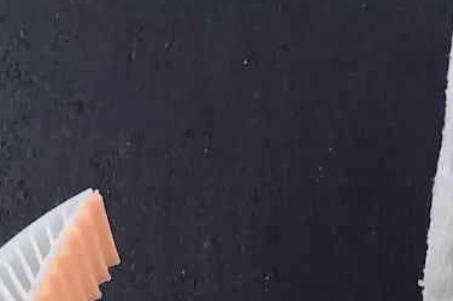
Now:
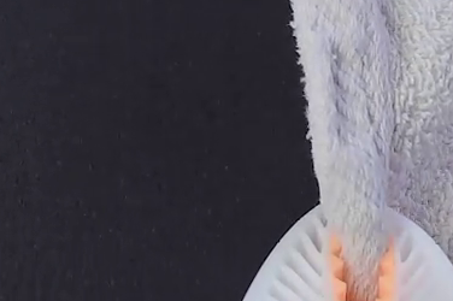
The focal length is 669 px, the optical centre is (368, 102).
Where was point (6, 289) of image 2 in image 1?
out of view
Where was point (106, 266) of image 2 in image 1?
out of view
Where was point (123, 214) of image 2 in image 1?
out of view
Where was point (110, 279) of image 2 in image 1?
out of view
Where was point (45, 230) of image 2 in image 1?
out of view
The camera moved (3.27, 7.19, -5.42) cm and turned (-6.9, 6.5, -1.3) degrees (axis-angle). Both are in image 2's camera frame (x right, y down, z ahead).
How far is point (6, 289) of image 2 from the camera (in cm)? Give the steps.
Same point in image 1: out of view, so can't triangulate
Depth by eye ≈ 17.1 cm
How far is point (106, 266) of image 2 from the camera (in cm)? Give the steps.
Same point in image 1: out of view, so can't triangulate
Depth by eye ≈ 18.3 cm
